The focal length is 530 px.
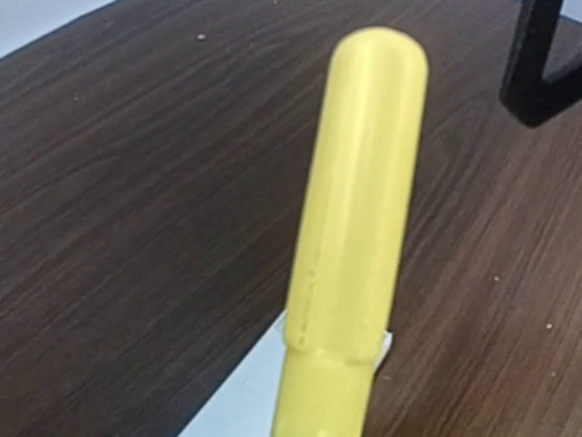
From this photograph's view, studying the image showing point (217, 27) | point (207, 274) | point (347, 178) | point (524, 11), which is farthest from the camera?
point (217, 27)

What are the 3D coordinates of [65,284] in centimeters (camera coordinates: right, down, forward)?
(-13.2, 3.9, 29.3)

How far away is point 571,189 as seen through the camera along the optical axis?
1.131 feet

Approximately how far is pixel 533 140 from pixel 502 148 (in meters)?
0.03

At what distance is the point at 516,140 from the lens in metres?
0.38

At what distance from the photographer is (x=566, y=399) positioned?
23.8 cm

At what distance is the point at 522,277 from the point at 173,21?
423 mm

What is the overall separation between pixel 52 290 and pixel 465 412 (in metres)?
0.23

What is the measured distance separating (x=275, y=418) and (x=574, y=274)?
27.1 cm

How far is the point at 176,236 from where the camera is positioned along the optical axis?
1.043 ft

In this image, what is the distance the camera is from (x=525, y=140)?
0.38m

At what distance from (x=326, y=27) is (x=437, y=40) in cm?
11.1

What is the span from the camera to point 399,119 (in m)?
0.08

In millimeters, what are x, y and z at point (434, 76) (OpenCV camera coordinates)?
(125, -123, 443)

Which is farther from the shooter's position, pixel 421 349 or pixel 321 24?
pixel 321 24

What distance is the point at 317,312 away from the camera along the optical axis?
8.2 centimetres

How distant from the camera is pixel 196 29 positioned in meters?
0.51

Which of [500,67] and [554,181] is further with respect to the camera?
[500,67]

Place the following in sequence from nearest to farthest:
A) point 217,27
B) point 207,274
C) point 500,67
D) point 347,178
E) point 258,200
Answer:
point 347,178 < point 207,274 < point 258,200 < point 500,67 < point 217,27

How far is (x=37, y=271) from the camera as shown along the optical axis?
0.30m

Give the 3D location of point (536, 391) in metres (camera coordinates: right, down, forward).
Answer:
(0.125, 0.090, 0.243)

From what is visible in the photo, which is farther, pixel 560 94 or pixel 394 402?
pixel 394 402

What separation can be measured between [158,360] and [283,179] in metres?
0.15
